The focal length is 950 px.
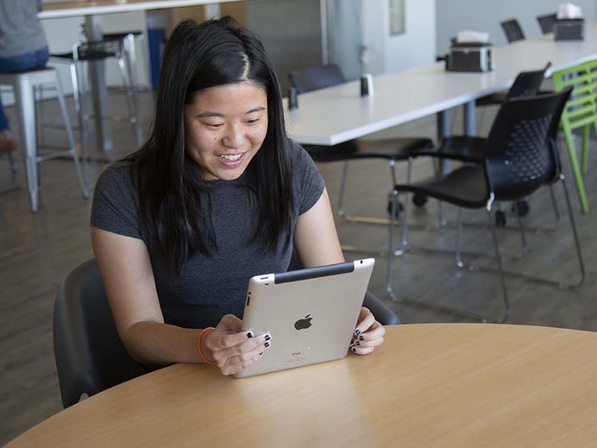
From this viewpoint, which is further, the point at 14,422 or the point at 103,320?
the point at 14,422

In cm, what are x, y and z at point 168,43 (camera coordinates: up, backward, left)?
(34, -178, 24)

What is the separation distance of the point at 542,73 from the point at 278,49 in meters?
4.99

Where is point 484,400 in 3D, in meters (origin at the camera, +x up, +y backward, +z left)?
(-0.28, -1.48, -0.29)

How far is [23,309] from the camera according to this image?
12.9 ft

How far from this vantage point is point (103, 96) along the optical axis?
22.9 ft

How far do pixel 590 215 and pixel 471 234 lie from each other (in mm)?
709

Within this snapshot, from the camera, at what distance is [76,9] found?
5.97 metres

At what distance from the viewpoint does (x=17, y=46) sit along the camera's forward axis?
5.52 meters

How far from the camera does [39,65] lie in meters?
5.72

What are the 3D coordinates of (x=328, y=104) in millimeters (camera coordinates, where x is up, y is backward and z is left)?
(543, -4325, -136)

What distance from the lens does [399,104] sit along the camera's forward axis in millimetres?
4204

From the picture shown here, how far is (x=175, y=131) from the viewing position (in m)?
1.78

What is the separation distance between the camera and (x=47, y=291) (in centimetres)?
412

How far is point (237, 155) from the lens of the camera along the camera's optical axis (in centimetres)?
181

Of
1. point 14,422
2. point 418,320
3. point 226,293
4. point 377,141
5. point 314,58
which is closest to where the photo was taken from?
point 226,293

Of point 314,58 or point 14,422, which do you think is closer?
point 14,422

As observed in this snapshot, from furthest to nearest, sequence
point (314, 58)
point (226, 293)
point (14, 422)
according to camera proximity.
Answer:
point (314, 58)
point (14, 422)
point (226, 293)

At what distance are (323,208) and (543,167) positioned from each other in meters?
2.09

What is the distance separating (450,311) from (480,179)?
58cm

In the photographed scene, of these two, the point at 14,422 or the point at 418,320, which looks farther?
the point at 418,320

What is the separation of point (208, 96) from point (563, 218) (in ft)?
11.6

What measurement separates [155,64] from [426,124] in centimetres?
353
